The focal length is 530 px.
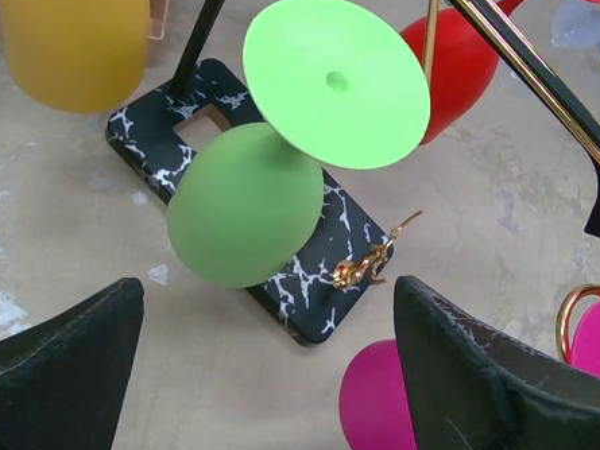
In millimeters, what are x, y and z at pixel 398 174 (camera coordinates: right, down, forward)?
(109, -56, 581)

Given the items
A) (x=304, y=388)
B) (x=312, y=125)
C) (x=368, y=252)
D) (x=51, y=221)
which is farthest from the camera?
(x=368, y=252)

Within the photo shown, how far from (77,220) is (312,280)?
0.655ft

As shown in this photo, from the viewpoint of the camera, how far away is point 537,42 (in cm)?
82.0

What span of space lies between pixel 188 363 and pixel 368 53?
0.296 metres

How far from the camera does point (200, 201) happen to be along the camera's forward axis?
0.269 meters

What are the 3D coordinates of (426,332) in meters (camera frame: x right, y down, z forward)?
(0.027, 0.023, 0.115)

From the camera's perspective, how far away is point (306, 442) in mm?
429

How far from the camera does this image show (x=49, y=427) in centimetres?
9.2

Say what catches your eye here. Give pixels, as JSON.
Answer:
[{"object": "green glass", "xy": [243, 202]}]

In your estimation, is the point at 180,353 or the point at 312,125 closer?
the point at 312,125

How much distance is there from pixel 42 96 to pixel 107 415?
0.224 m

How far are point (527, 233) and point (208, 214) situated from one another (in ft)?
1.609

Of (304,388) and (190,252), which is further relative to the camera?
(304,388)

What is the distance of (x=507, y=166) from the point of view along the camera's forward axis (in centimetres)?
66.7

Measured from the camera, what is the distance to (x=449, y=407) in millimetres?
100

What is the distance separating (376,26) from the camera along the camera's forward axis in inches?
8.03

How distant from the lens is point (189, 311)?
1.396 ft
